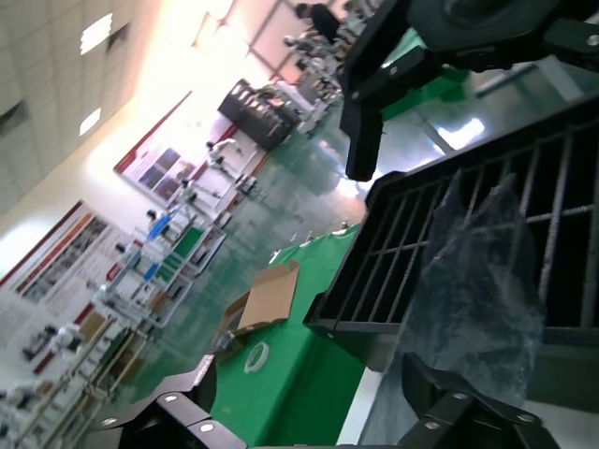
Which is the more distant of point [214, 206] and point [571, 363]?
Point [214, 206].

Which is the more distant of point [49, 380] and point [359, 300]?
Point [49, 380].

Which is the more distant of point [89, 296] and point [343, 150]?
Point [89, 296].

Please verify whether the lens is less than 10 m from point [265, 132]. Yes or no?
Yes.

